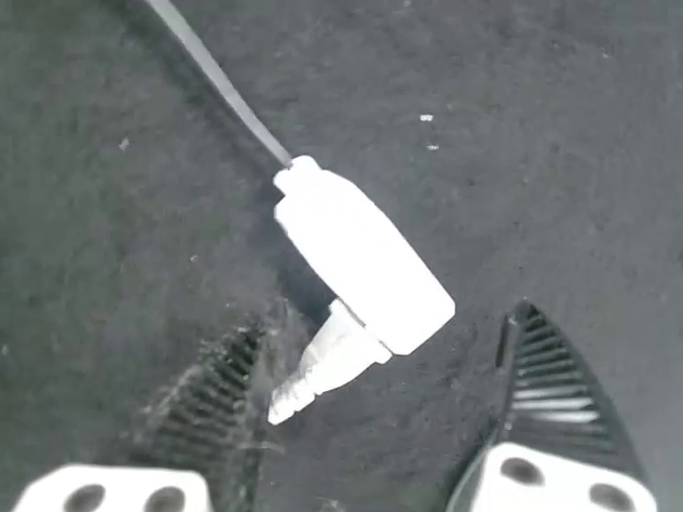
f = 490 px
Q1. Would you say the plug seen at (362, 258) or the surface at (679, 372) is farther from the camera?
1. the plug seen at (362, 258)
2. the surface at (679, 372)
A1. 2

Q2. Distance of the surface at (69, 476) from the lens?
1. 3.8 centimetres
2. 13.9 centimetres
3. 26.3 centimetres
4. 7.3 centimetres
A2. 4

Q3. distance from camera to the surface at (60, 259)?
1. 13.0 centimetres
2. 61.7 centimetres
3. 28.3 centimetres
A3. 1

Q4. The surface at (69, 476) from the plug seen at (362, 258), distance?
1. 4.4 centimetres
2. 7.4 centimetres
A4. 2

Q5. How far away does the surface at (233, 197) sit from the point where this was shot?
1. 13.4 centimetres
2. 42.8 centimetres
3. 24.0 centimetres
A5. 1

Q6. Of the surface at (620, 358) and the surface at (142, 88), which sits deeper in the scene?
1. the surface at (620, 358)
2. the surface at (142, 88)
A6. 1

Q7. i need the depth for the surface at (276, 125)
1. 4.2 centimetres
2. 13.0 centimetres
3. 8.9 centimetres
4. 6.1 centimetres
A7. 2

